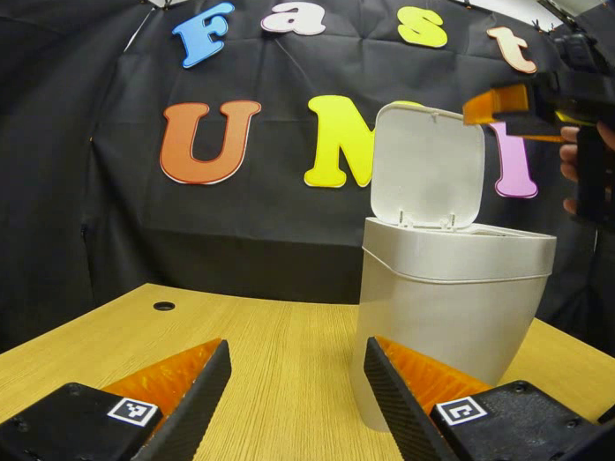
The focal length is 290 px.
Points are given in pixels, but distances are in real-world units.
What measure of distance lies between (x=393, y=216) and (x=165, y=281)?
0.62m

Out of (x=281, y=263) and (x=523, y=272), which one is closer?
(x=523, y=272)

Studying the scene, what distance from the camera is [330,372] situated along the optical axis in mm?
384

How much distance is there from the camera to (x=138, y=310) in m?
0.50

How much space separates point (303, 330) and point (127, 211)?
58.9 centimetres

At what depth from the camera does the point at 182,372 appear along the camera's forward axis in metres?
0.10

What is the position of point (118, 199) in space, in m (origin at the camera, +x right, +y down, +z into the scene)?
(-0.535, -0.099, 0.666)

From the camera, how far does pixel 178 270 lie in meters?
0.69

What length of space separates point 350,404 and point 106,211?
80.0cm

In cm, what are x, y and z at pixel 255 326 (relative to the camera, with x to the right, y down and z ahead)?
(-10.2, 21.6, 52.0)

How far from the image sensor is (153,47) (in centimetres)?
66.9

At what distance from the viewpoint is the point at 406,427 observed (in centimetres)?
7.4

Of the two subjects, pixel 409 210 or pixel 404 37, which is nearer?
pixel 409 210

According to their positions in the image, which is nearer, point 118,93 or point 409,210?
point 409,210

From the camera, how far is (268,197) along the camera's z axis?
680mm

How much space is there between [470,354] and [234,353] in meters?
0.35

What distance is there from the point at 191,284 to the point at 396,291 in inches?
24.06

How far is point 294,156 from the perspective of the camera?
2.248ft

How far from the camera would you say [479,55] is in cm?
64.8

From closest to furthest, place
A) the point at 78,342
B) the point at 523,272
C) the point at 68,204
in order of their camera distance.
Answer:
the point at 523,272 → the point at 78,342 → the point at 68,204

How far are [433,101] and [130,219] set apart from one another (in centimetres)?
94.6

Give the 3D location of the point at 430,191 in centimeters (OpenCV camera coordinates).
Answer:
(17.5, -6.2, 37.1)

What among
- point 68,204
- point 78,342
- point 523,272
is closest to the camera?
point 523,272
